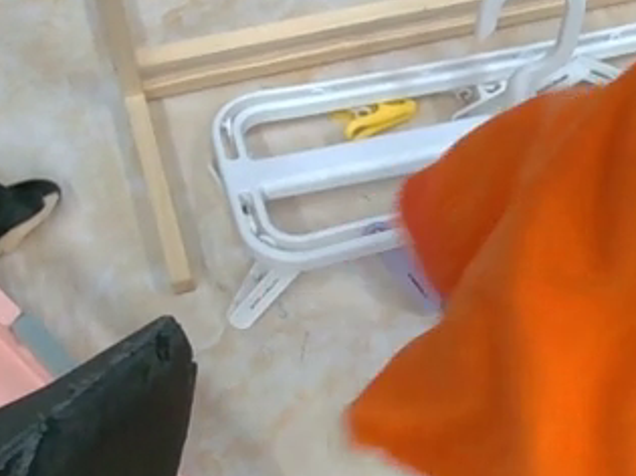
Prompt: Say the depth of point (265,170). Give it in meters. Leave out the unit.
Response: 0.509

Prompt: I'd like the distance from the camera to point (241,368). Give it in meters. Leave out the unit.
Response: 0.511

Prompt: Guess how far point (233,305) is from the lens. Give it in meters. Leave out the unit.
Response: 0.522

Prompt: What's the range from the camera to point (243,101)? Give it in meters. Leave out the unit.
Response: 0.546

